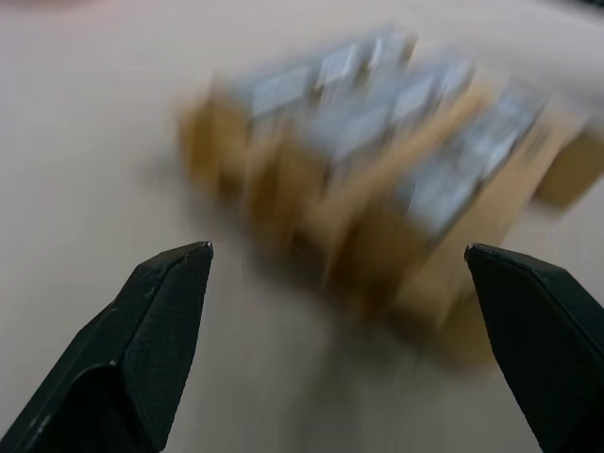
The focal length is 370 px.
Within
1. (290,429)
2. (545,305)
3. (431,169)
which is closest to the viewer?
(545,305)

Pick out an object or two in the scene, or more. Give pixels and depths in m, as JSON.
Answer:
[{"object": "tray", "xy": [429, 292], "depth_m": 0.125}]

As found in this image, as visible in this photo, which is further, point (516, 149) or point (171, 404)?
point (516, 149)

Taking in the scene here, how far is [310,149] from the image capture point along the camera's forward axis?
0.152 metres

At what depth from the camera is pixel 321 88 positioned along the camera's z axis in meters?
0.203

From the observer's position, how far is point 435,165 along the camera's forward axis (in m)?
0.168

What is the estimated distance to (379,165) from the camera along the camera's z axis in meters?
0.175

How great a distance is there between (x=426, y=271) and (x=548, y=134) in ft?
0.473

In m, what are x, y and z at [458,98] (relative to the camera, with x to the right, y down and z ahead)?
(0.098, -0.082, 0.235)

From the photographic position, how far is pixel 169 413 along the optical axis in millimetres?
71

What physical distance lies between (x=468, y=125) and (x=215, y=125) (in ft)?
0.449

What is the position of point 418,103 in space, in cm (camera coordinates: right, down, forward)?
(6.5, -7.0, 21.0)

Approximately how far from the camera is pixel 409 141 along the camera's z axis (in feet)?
0.636

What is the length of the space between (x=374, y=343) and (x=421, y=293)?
34mm

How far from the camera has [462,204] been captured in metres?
0.159

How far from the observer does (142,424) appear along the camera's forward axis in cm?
6.0

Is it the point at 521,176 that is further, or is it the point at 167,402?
the point at 521,176

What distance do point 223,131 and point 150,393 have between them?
0.127 m
